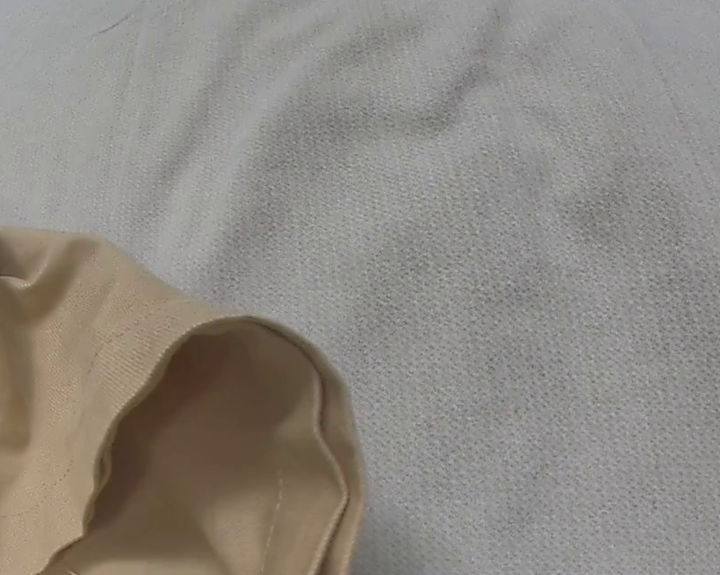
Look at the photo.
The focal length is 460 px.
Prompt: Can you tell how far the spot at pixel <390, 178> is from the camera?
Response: In camera coordinates, the spot at pixel <390, 178> has a depth of 15.5 centimeters.

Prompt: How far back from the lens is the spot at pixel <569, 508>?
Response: The range from the camera to the spot at pixel <569, 508> is 10.9 centimeters.

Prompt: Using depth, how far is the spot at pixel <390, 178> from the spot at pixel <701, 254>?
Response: distance from the spot at pixel <390, 178> to the spot at pixel <701, 254> is roughly 10.2 centimeters

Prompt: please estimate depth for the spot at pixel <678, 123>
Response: The distance from the camera to the spot at pixel <678, 123> is 15.5 centimeters.

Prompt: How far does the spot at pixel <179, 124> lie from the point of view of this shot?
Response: Relative to the camera, the spot at pixel <179, 124> sits at a depth of 18.4 centimeters.

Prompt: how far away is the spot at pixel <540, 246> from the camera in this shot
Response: The camera is separated from the spot at pixel <540, 246> by 13.9 centimeters.

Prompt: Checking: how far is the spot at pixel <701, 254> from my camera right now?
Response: The spot at pixel <701, 254> appears at a camera distance of 13.3 centimeters.

